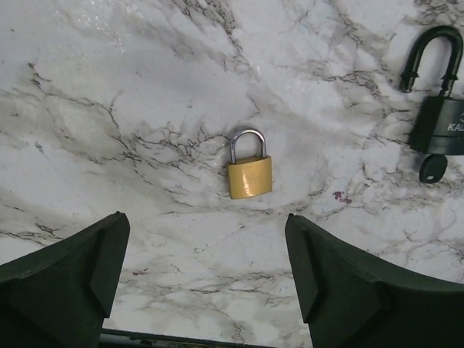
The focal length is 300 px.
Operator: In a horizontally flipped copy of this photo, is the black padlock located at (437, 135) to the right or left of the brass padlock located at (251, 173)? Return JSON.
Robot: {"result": "left"}
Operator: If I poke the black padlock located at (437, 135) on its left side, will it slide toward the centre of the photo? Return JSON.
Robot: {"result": "no"}
